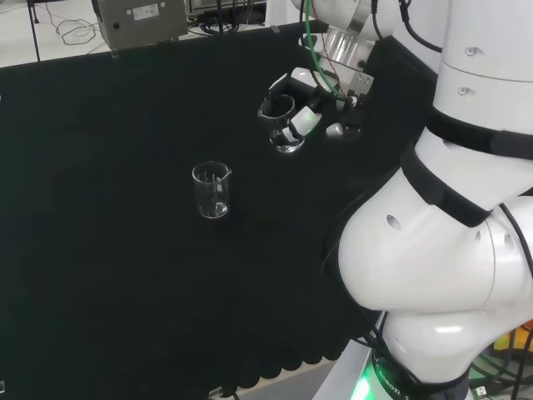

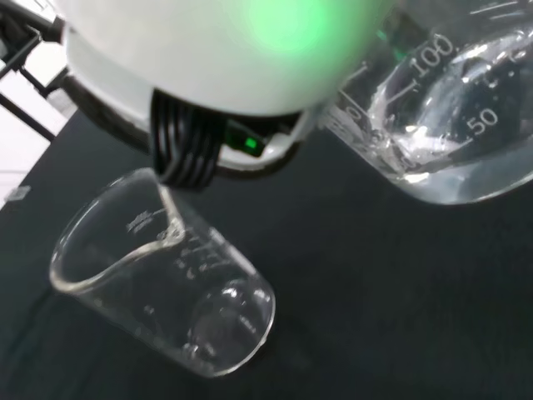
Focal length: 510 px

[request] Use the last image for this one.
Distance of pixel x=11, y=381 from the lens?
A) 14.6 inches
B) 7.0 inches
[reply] A
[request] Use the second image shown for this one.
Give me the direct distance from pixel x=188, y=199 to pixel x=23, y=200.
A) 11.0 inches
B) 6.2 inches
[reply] A
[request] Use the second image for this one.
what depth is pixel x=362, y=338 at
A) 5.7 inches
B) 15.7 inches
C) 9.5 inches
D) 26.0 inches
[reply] C
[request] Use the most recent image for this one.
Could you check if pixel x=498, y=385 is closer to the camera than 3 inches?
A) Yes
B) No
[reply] B
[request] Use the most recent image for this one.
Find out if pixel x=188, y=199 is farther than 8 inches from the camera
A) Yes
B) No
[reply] A
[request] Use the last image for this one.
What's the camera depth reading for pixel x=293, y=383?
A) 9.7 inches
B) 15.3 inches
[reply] A
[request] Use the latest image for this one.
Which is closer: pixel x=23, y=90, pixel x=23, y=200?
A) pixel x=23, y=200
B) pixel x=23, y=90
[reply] A
